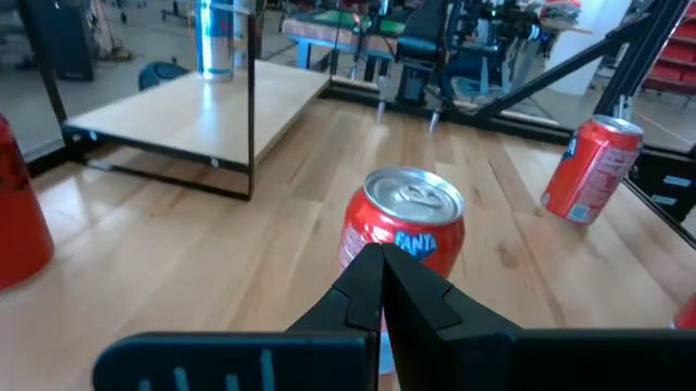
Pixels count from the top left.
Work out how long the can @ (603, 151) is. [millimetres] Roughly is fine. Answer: 125
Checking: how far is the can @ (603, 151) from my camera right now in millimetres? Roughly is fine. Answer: 378
